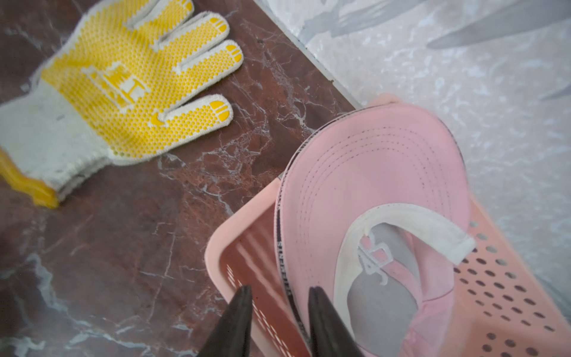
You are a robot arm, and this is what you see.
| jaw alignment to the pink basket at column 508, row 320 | right: 25 centimeters, down: 14 centimeters |
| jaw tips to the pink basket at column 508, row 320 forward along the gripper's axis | 7 centimeters |
